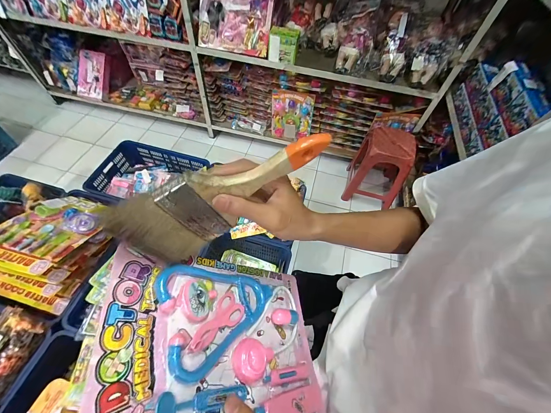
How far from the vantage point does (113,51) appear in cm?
203.6

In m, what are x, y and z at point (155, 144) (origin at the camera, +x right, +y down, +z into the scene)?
(-1.051, -0.545, 2.125)

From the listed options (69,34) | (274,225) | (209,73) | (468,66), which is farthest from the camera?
(69,34)

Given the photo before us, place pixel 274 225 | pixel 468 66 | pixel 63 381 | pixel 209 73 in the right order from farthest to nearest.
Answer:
pixel 209 73 > pixel 468 66 > pixel 63 381 > pixel 274 225

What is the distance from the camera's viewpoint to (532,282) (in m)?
0.18

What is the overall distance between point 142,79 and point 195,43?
1041 mm

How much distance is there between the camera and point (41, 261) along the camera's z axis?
0.95m

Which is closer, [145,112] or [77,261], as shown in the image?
[77,261]

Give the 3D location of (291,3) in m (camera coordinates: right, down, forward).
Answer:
(0.100, -1.274, 1.523)

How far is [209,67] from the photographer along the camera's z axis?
165.0 cm

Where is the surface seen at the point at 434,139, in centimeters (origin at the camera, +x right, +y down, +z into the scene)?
(103.2, -43.5, 158.2)

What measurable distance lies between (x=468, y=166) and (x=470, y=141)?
103.5 centimetres

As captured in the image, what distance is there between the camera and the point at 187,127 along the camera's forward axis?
209.9 centimetres

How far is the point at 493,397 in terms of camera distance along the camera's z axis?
7.26 inches

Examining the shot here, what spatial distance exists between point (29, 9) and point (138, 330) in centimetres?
249.2

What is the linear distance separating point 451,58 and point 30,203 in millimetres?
2378

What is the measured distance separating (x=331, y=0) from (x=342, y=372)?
1.93 m

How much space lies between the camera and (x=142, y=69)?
2135 millimetres

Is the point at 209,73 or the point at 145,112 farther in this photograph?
the point at 145,112

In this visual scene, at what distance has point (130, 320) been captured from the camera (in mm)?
227

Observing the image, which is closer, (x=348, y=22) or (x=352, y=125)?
(x=348, y=22)

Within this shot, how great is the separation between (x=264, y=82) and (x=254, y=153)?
59.6cm

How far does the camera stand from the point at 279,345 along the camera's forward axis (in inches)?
13.44
